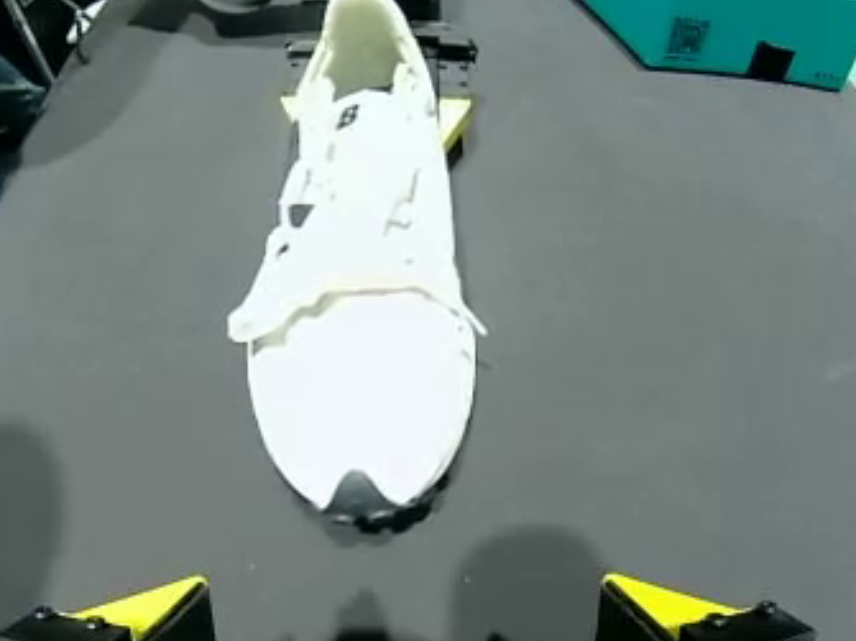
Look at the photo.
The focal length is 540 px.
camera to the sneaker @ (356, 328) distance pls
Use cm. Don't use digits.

twenty-one centimetres

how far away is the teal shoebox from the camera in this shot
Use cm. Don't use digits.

thirty-three centimetres

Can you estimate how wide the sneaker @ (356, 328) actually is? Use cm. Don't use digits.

nine centimetres

